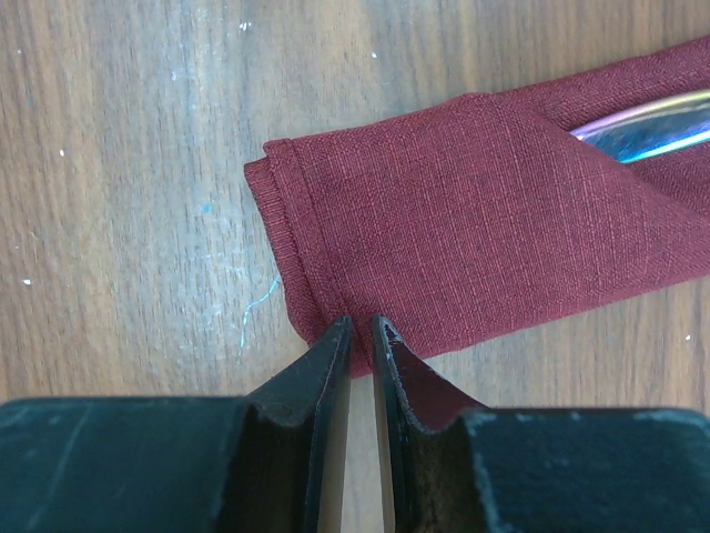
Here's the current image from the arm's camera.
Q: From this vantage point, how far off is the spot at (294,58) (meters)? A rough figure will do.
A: approx. 0.16 meters
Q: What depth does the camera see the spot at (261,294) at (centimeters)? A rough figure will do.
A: approx. 17 centimeters
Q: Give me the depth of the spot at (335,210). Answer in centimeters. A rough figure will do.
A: approx. 15 centimeters
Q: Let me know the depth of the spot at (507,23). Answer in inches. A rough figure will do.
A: approx. 6 inches
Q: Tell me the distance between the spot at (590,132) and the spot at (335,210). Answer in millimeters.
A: approx. 95 millimeters
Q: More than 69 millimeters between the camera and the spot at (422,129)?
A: yes
